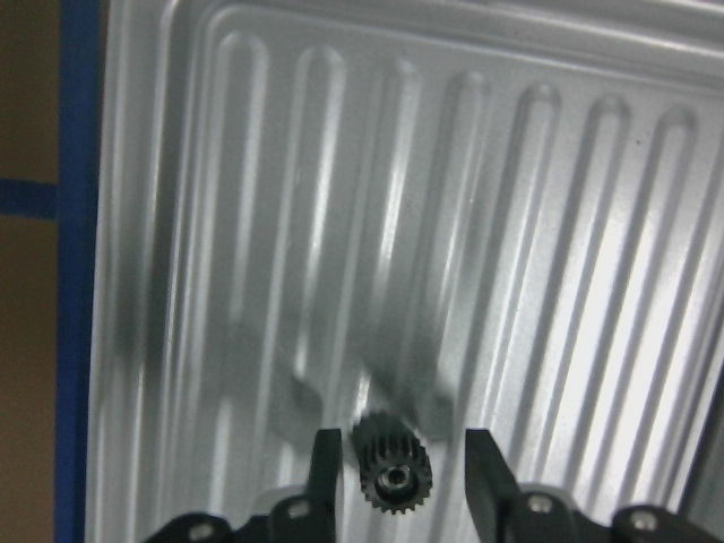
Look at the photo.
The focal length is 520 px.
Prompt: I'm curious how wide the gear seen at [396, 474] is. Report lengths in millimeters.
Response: 20 mm

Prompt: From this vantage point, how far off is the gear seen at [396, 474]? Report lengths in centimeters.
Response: Roughly 15.6 cm.

